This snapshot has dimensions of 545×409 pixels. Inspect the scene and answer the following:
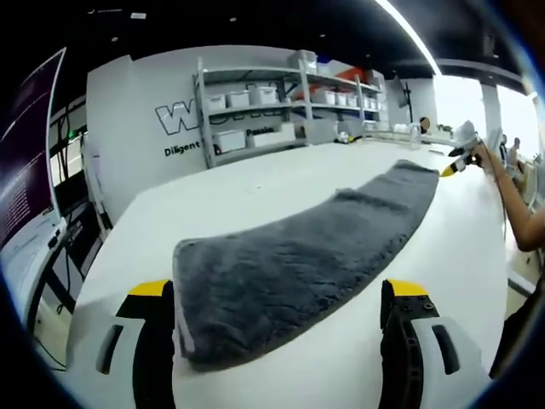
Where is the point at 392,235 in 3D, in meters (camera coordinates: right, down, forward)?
(0.163, 0.043, 0.213)

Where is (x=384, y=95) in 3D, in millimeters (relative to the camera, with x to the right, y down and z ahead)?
(3023, -3058, 3704)

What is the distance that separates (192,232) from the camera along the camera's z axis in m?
0.32

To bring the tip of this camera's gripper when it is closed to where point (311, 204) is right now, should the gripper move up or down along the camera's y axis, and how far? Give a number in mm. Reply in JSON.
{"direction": "up", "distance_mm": 50}

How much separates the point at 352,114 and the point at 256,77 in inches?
98.28

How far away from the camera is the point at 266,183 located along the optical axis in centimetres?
54.4

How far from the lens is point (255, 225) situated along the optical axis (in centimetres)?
31.5

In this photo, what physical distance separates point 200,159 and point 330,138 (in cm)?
196.6

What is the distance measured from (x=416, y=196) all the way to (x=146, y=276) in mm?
526

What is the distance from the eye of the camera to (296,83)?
2.85 meters

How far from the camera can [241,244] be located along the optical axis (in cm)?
25.3

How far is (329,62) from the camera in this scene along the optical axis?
310.2cm

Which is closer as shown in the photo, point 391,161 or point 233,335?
point 233,335

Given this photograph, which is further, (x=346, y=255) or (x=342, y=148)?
(x=342, y=148)

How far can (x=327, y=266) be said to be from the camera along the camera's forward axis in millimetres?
190

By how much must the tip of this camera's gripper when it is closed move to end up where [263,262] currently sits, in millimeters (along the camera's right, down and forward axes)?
(-13, 20, 86)

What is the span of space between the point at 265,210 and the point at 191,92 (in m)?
2.65

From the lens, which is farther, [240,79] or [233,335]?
[240,79]

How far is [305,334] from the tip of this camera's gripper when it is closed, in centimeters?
6.7

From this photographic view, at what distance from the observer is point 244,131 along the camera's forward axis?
8.764ft

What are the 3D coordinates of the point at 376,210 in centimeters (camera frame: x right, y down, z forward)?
(17.7, 1.0, 28.4)

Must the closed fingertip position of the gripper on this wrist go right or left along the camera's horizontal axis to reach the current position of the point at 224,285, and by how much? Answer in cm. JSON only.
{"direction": "left", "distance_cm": 5.3}

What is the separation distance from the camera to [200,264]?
19.8cm

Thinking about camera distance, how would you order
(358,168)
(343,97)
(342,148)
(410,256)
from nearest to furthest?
(410,256)
(358,168)
(342,148)
(343,97)

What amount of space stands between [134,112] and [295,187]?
2.59 meters

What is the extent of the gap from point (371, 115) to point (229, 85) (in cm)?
375.1

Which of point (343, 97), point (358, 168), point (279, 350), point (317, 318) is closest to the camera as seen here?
point (279, 350)
